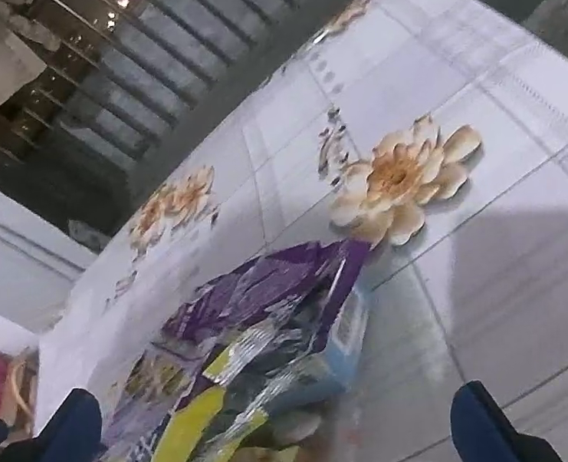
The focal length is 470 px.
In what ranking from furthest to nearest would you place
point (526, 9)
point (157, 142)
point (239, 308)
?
point (157, 142)
point (526, 9)
point (239, 308)

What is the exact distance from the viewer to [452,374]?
0.204m

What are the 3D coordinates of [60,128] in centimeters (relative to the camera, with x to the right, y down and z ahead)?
(-125.2, -59.6, 241.1)

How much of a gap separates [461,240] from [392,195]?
67 mm

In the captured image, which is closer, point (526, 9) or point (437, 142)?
point (437, 142)

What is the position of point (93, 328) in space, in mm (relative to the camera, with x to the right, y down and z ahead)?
(-237, 119, 543)

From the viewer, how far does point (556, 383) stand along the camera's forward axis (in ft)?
0.543

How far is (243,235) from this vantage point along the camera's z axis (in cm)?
40.0

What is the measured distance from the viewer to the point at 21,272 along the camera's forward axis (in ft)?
4.548

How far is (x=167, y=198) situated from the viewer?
0.558 metres

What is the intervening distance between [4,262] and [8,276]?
0.053 meters

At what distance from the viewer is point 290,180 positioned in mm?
395

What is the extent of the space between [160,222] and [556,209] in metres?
0.436

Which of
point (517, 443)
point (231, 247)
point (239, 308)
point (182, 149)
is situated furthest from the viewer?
point (182, 149)

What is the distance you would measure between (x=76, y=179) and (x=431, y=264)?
8.533 ft

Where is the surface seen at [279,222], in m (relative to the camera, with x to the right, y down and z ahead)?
(-0.004, -0.006, 0.375)

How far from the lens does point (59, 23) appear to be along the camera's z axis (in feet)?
6.765

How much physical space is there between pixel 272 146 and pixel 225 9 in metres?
2.097

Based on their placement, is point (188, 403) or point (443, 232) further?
point (443, 232)

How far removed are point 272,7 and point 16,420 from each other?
216.7cm

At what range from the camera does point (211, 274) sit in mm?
405

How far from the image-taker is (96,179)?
8.444ft
